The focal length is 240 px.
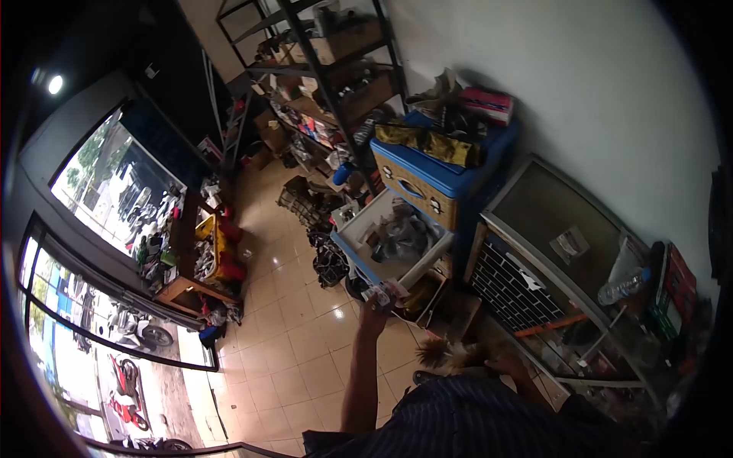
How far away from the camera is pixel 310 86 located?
3.966 feet

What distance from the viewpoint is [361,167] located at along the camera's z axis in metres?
1.292

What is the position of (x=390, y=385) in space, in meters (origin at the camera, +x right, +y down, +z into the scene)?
(0.131, 1.120, 1.356)

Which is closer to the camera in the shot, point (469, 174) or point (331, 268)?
point (469, 174)

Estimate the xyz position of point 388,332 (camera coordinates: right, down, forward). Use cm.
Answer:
(11.6, 72.5, 146.7)

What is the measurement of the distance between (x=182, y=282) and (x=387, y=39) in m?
2.254

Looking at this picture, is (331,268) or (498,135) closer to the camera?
(498,135)

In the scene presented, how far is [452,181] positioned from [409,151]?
0.188 meters

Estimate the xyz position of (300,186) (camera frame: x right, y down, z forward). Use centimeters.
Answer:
(-65.7, -35.6, 208.6)

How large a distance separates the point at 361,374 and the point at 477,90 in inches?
39.75

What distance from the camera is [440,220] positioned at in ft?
2.686

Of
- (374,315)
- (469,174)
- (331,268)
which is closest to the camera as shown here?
(374,315)

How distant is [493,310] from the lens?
4.047ft

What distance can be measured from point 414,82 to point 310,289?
5.817 feet

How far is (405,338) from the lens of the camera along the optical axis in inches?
57.28

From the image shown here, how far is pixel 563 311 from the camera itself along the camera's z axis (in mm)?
588

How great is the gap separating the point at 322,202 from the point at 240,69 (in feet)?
7.457

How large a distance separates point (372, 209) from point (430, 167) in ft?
1.385

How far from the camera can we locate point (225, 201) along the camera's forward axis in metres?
3.037

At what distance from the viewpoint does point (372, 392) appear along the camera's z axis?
0.444 m

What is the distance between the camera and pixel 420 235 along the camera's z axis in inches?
40.28

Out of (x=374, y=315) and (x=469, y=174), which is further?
(x=469, y=174)

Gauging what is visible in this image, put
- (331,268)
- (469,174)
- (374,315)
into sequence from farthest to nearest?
(331,268), (469,174), (374,315)
